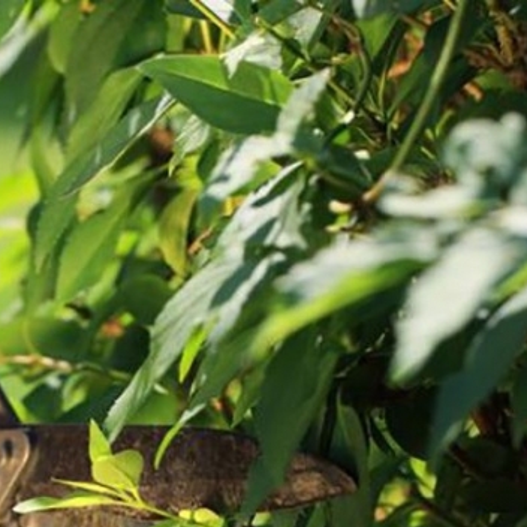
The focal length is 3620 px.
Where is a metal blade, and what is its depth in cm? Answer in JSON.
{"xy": [181, 467], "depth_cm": 179.2}
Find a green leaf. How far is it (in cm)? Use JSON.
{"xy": [288, 409], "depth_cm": 158.9}
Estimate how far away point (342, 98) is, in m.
1.685
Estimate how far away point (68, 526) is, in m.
1.877
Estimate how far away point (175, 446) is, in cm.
179.6
